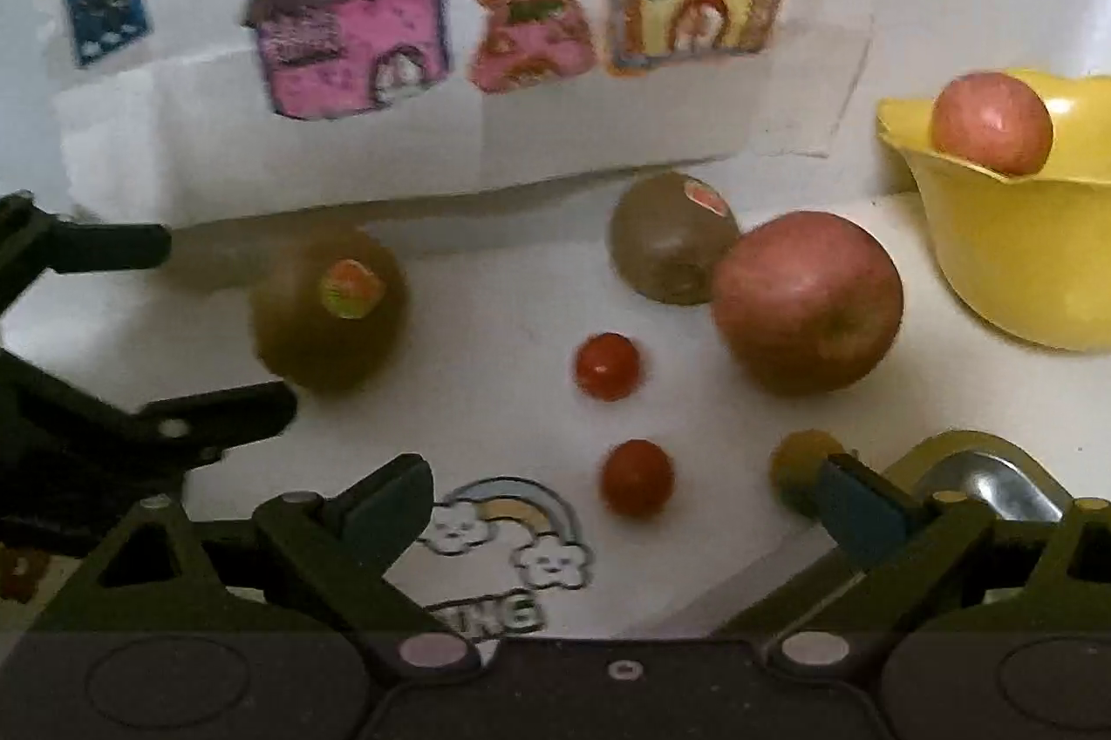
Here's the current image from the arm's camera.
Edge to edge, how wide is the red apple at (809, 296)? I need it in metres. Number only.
0.067
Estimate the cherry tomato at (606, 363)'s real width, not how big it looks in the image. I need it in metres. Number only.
0.025
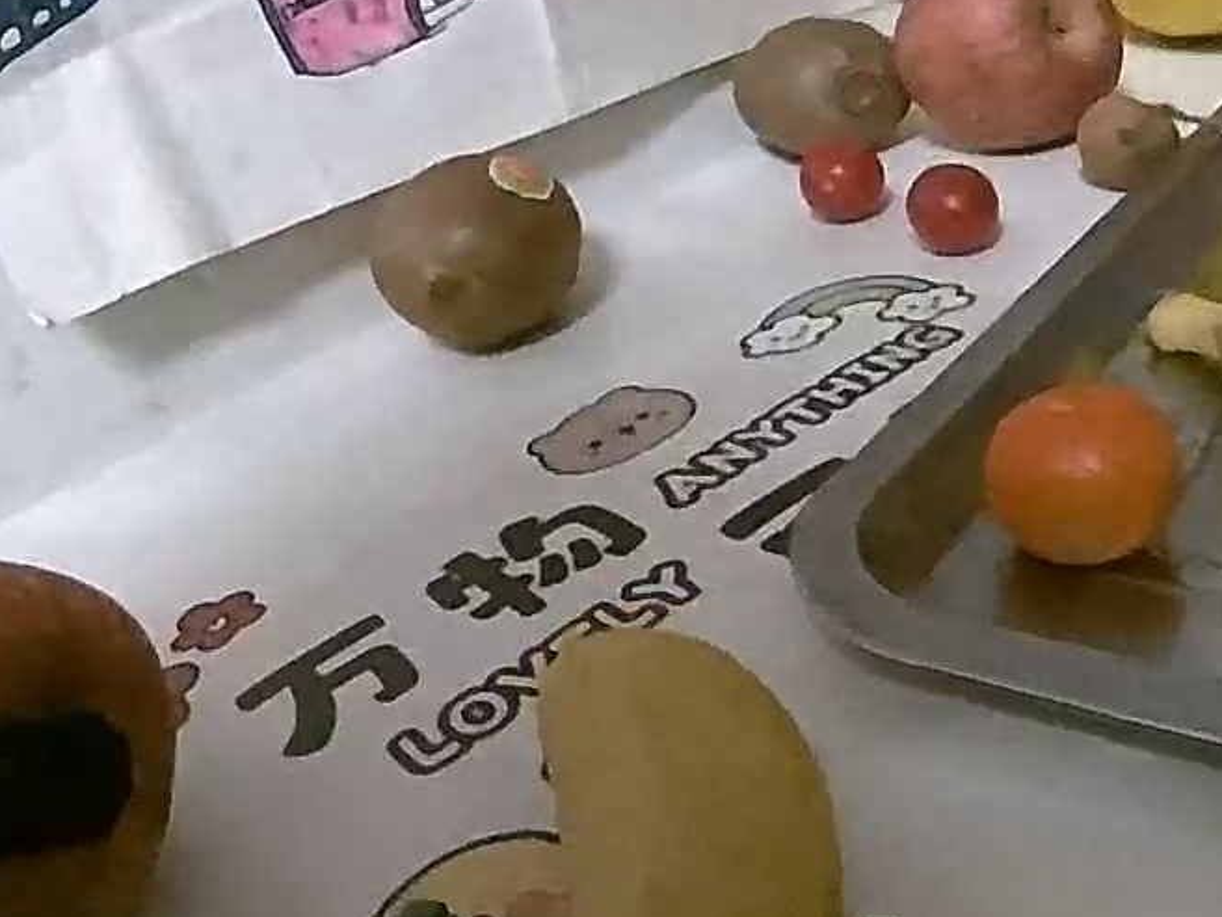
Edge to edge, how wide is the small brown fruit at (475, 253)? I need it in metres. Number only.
0.057
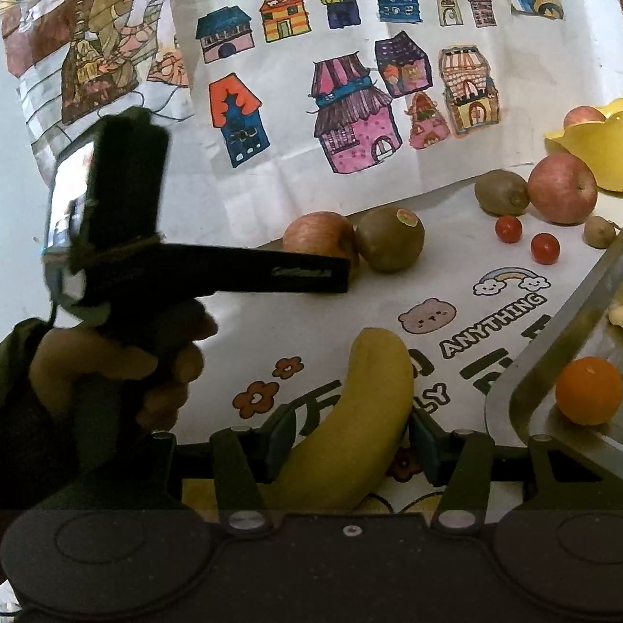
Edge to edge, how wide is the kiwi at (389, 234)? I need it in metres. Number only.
0.055
